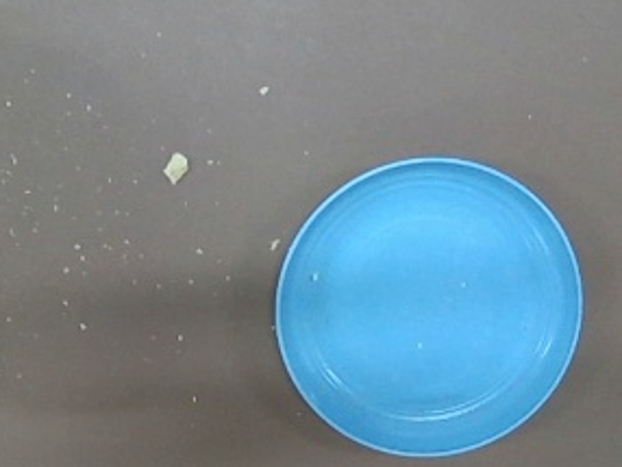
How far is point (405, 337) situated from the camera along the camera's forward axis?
56.5 centimetres

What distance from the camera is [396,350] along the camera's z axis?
0.57 meters

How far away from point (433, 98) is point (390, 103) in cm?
2.8

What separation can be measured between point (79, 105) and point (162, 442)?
0.766 ft

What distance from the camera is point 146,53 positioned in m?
0.54

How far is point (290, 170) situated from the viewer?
21.67 inches

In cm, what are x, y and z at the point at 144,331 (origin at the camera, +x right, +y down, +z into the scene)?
(-11.2, 6.6, 56.4)

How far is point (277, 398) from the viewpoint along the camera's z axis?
1.884 ft

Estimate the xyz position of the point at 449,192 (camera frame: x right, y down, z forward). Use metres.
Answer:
(0.089, -0.027, 0.546)

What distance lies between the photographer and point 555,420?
1.912 ft

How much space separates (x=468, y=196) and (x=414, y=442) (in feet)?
0.55

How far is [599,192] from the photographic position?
558 mm

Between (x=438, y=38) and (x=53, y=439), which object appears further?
(x=53, y=439)

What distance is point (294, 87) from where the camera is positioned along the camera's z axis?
21.34 inches

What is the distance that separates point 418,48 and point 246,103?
0.378ft

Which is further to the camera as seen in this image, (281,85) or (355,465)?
(355,465)

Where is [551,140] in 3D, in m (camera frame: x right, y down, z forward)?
(0.157, -0.061, 0.552)

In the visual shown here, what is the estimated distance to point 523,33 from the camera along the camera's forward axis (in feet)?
1.77

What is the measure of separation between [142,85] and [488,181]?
229 mm

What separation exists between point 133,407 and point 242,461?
0.275 ft
